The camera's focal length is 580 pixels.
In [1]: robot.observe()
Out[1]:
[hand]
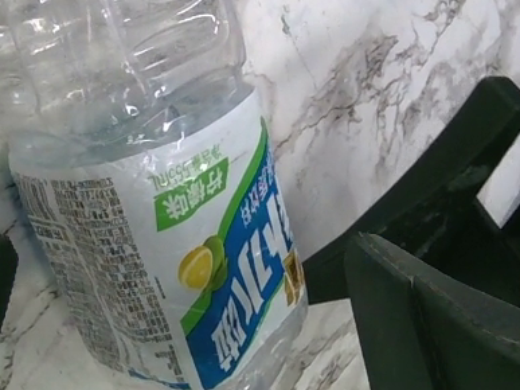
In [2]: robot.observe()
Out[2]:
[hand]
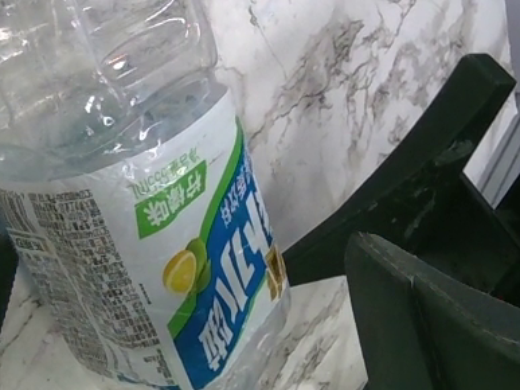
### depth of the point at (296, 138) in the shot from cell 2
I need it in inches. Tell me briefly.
Around 11.9 inches.

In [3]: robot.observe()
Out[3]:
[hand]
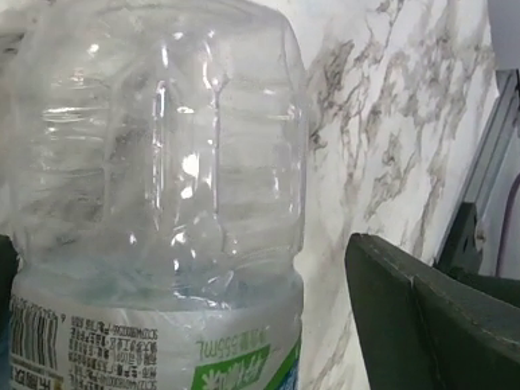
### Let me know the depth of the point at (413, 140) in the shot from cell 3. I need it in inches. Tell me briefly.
Roughly 16.2 inches.

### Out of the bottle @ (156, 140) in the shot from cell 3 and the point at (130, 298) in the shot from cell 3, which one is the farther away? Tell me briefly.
The bottle @ (156, 140) in the shot from cell 3 is more distant.

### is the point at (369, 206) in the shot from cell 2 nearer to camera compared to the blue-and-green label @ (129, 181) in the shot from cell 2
no

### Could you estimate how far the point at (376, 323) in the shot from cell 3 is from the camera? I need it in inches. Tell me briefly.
Its depth is about 5.1 inches.

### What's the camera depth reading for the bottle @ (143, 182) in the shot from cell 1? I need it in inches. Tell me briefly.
Estimated at 5.3 inches.

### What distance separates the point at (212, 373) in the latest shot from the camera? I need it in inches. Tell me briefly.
4.8 inches or so.

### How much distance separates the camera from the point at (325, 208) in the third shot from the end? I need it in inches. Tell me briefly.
Approximately 12.2 inches.

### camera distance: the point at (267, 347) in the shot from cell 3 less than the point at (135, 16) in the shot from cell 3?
yes

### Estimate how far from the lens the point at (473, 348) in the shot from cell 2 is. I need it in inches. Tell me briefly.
About 3.4 inches from the camera.

